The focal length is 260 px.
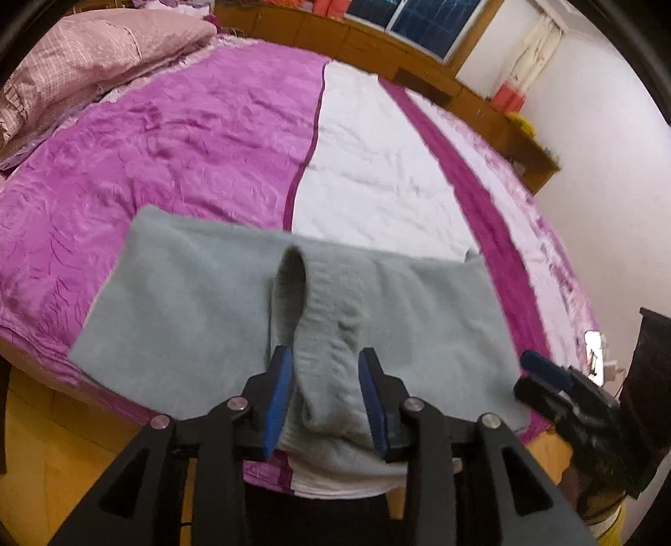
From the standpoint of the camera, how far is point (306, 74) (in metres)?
0.639

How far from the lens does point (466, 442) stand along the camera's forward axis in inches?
2.35

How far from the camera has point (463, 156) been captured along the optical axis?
2.310 ft

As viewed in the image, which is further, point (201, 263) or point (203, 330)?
point (201, 263)

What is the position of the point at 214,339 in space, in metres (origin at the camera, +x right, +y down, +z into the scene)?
(-0.075, 0.041, 0.145)

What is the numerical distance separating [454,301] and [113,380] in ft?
0.920

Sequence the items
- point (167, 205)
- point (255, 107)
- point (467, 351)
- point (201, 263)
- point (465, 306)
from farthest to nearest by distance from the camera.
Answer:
point (255, 107), point (465, 306), point (467, 351), point (167, 205), point (201, 263)

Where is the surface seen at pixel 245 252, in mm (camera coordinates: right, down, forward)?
(-69, -16, 191)

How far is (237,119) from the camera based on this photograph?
34.0cm

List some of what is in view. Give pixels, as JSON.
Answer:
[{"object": "pink ruffled quilt", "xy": [78, 59]}]

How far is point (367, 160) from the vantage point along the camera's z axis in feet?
1.298

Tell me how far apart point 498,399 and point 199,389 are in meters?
0.238

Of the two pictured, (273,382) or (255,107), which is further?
(255,107)

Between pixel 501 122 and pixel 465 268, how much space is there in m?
2.501

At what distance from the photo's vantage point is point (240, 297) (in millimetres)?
170

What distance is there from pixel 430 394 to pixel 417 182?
1.166ft

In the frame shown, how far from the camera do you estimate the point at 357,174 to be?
35.2cm

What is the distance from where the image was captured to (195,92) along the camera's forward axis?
0.359m
